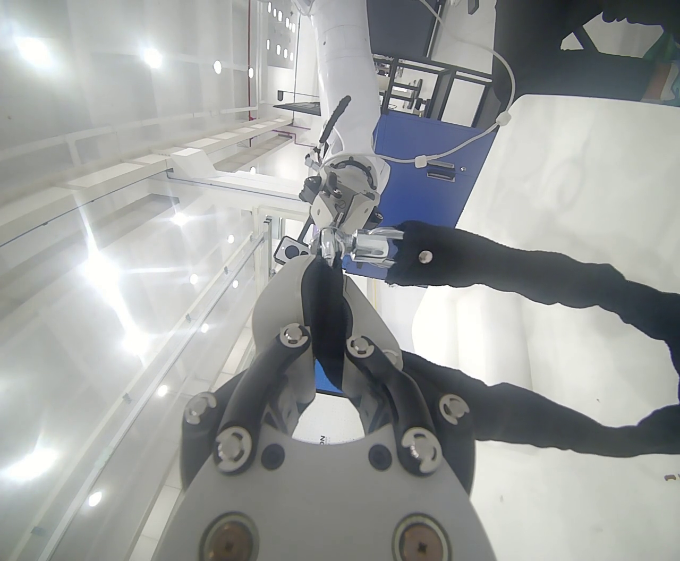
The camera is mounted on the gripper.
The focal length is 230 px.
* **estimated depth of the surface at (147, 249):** 304 centimetres.
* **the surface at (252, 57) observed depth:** 465 centimetres.
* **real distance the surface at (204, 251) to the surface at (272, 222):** 180 centimetres.
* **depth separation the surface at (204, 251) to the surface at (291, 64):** 113 centimetres.
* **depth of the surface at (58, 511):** 254 centimetres.
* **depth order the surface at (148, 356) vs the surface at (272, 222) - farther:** The surface at (272, 222).
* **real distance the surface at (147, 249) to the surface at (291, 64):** 498 centimetres.
